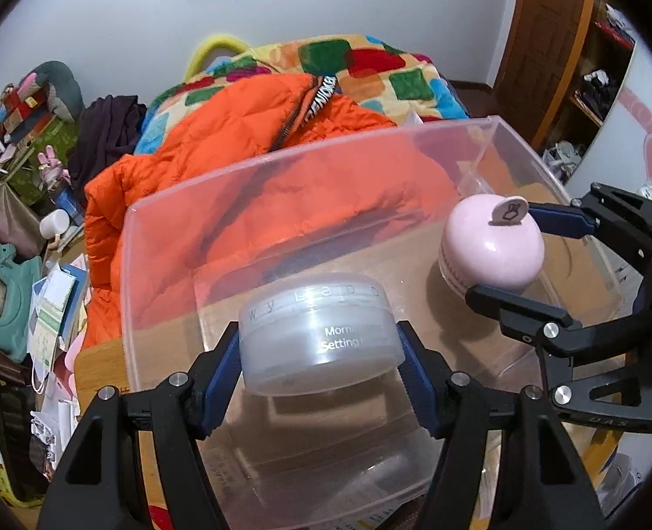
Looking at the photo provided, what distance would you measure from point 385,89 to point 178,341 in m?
0.66

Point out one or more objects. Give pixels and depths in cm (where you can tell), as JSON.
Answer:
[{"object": "pink jar", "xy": [495, 246], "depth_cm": 10.7}, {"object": "wooden table", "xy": [99, 364]}, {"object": "round translucent setting-powder jar", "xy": [316, 325], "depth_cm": 8.3}, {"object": "orange jacket", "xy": [234, 120], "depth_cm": 21.3}, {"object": "clear plastic bin", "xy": [155, 255]}]

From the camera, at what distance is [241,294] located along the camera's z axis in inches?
6.81

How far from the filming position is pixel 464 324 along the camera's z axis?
161 mm

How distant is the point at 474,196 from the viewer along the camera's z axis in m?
0.13

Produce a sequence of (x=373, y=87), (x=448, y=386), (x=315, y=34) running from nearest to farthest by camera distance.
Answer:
(x=448, y=386) < (x=373, y=87) < (x=315, y=34)

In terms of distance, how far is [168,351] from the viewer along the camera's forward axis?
6.01 inches

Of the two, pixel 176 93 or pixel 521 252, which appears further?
pixel 176 93

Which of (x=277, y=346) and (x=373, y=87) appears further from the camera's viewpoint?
(x=373, y=87)

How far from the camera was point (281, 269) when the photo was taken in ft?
0.59

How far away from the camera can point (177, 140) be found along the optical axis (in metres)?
0.23

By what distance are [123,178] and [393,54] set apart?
2.413 feet

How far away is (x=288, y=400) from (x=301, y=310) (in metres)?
0.09

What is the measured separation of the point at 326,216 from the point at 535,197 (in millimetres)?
158

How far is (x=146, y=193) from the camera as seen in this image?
236 millimetres

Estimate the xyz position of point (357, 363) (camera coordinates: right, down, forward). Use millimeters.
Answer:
(10, 32, 81)

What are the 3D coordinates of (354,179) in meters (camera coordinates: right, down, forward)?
(0.018, -0.054, 0.162)

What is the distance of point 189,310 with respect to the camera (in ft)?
0.51
